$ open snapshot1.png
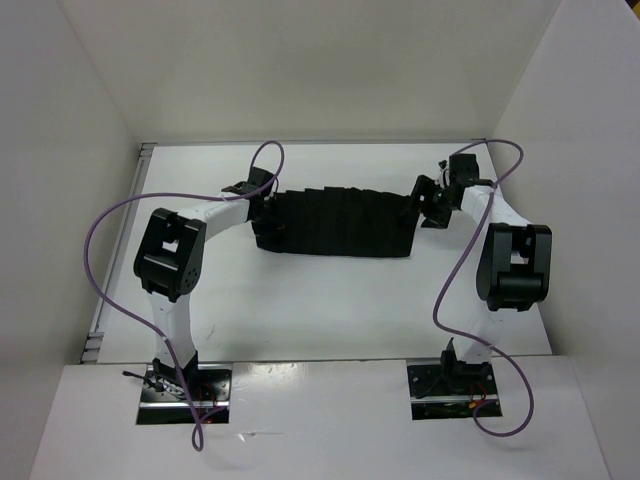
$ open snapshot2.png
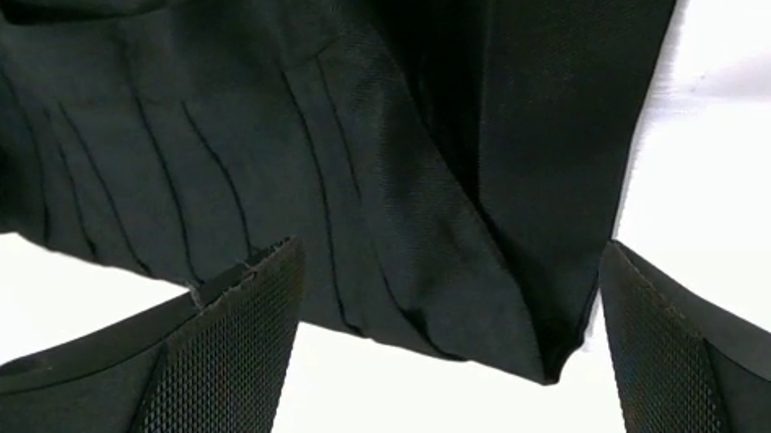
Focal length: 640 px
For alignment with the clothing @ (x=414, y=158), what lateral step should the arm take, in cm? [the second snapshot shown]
1.3 cm to the left
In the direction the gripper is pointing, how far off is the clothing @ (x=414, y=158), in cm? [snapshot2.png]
~4.6 cm
